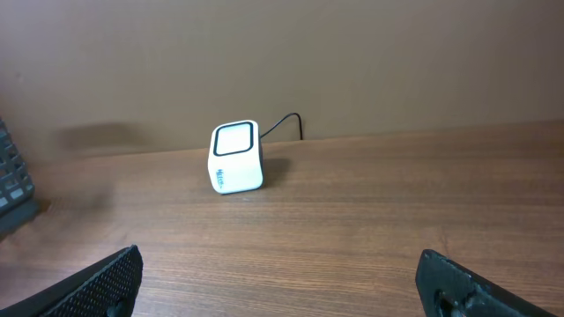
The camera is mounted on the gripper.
For this photo, is the point at (434, 291) or the point at (380, 273) closer to the camera?

The point at (434, 291).

Say the depth of the point at (352, 120). A rough figure will do.

59 centimeters.

between the point at (151, 222) and the point at (163, 73) which is further from camera

The point at (163, 73).

Depth order question: does the point at (313, 145) come after the point at (474, 169) going away from the camera? Reply YES or NO.

YES.

What's the 3D distance the point at (151, 222) to the point at (380, 273)? A rough figure will do.

36 centimeters.

